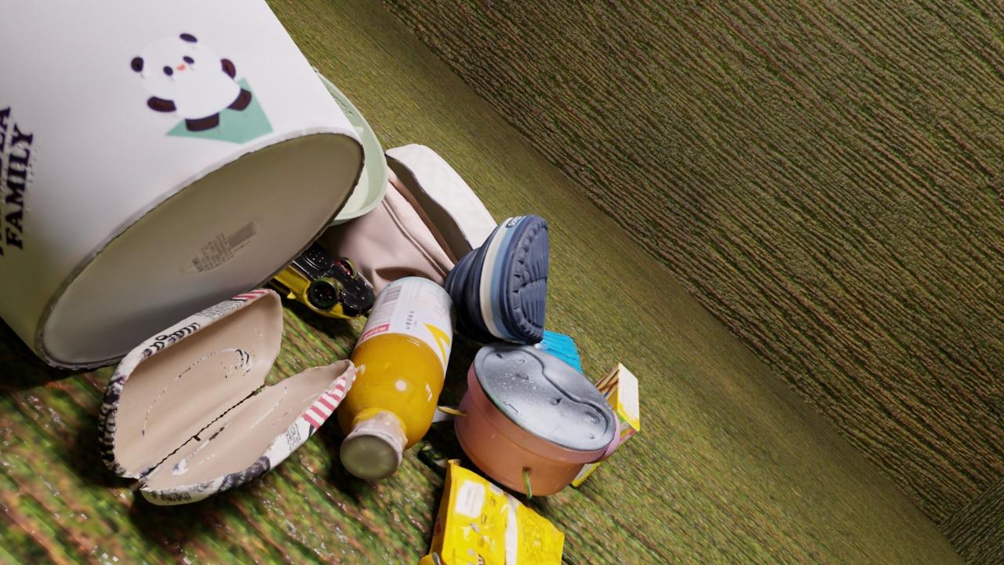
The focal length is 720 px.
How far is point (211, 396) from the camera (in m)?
0.346
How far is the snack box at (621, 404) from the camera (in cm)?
72.8
